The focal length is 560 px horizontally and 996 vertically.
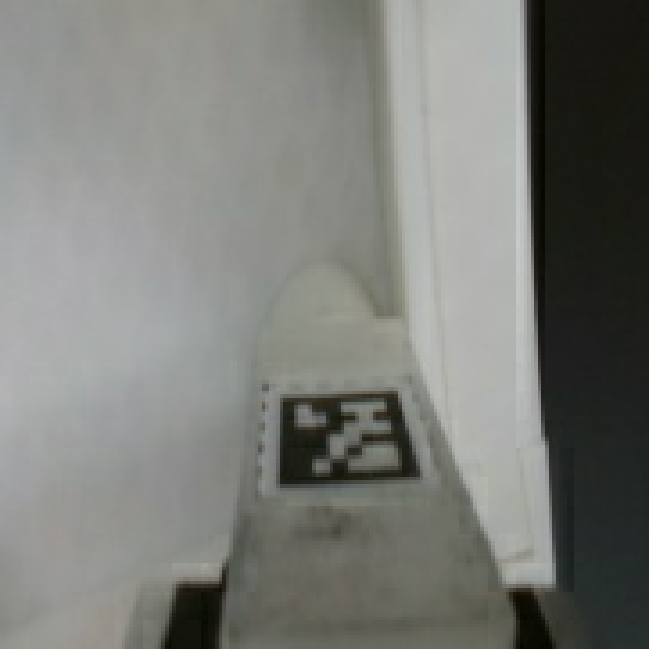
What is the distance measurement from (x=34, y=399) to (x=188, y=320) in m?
0.041

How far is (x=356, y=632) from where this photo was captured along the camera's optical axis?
6.1 cm

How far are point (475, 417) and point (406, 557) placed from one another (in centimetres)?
6.5

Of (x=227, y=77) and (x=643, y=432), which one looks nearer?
(x=227, y=77)

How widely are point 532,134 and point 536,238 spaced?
16 mm

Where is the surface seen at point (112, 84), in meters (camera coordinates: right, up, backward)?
(-0.050, 0.032, -0.135)

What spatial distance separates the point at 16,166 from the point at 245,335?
5.9 cm

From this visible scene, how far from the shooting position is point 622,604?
0.563 feet

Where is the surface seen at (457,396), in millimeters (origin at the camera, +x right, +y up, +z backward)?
(30, -9, -126)

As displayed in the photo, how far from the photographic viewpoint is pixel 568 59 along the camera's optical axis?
14.4 cm

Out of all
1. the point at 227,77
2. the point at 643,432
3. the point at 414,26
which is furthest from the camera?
the point at 643,432

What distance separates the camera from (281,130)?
0.460 ft

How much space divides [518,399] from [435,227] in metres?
0.030

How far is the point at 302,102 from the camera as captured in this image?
0.140 meters

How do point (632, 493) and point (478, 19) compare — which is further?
point (632, 493)

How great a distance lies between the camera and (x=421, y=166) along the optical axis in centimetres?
11.7

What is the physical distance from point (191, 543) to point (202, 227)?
0.050m

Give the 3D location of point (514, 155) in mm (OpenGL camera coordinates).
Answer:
(39, 20, -118)

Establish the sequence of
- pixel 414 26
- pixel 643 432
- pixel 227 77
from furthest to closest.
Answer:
pixel 643 432 → pixel 227 77 → pixel 414 26

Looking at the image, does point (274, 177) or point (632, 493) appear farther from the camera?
point (632, 493)

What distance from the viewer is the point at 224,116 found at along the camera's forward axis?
5.46 inches

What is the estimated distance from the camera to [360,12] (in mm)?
137

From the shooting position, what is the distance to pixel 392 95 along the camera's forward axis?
114mm
